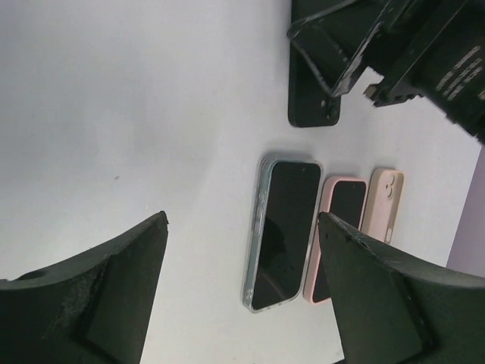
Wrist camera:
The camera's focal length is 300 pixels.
Query: Please say distance from gripper finger tip until the beige case near (x=383, y=205). Tell me briefly.
Result: Distance is 0.337 meters.
